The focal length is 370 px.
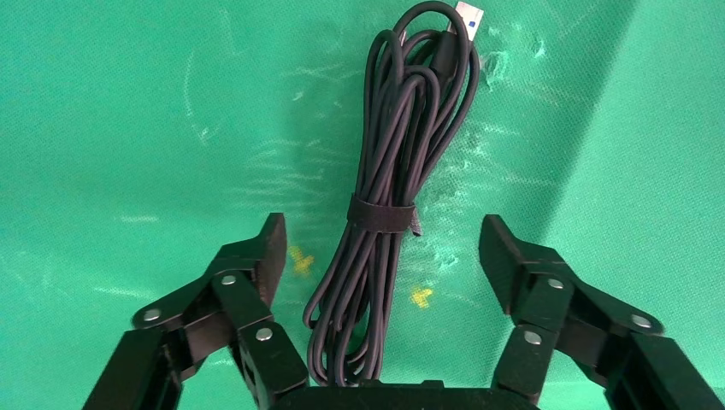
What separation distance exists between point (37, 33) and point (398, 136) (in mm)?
176

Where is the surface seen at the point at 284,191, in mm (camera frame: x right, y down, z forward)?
(-39, -9, 186)

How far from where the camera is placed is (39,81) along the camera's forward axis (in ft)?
0.578

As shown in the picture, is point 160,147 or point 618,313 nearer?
point 618,313

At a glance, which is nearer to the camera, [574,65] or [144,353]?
[144,353]

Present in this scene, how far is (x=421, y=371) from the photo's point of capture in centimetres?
20.4

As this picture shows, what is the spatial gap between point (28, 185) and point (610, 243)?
29.5 cm

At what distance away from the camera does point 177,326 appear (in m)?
0.099

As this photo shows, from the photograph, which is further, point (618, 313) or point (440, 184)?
point (440, 184)

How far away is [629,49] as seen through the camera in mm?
169

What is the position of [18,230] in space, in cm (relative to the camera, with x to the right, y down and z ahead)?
(-17.8, 1.1, 19.0)

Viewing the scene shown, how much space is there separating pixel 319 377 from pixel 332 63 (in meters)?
0.154

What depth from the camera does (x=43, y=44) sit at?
0.173m

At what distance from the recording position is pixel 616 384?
0.097 metres

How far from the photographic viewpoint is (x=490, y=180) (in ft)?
0.598

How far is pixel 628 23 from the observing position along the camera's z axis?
167 millimetres

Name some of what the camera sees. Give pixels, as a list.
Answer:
- data cable (385, 213)

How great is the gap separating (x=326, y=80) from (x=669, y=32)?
6.20 inches
